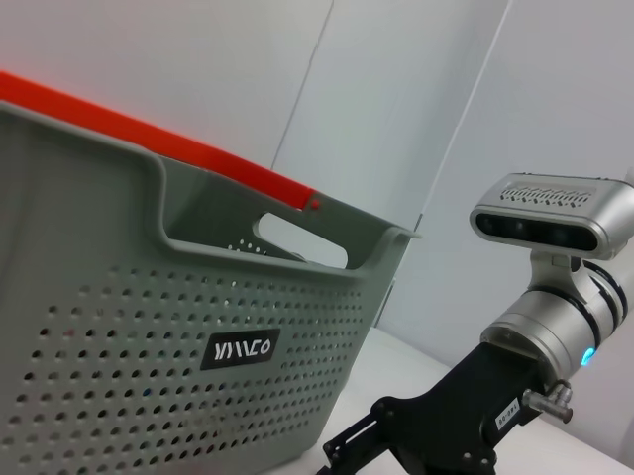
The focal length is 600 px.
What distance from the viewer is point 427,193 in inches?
38.55

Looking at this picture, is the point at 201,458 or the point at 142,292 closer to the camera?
the point at 142,292

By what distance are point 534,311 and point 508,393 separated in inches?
2.65

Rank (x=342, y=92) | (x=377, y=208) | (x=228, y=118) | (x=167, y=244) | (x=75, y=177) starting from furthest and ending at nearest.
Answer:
(x=377, y=208)
(x=342, y=92)
(x=228, y=118)
(x=167, y=244)
(x=75, y=177)

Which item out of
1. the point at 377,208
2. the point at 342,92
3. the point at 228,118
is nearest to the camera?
the point at 228,118

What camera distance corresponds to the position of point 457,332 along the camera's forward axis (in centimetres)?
94.7

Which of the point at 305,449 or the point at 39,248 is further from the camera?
the point at 305,449

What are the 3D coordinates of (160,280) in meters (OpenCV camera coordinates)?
(-0.069, 0.018, 0.278)

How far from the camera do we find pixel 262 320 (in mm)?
343

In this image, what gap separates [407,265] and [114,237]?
2.586ft

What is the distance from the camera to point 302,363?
39.7cm

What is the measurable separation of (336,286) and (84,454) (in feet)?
0.581

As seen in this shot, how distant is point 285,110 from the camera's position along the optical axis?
66.5cm

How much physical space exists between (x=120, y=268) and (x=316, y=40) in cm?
46.9

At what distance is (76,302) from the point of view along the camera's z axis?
0.253 metres

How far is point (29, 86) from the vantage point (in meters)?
0.450

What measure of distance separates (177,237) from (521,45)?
25.16 inches

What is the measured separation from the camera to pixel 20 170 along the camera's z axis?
0.218 metres

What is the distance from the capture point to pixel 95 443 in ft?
0.937

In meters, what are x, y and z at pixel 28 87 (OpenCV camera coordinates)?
(-0.209, -0.114, 0.450)

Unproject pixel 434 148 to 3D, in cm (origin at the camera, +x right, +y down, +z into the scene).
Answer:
(19.1, -14.4, 93.8)

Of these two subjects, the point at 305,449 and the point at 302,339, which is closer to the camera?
the point at 302,339

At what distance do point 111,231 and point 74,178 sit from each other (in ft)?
0.095
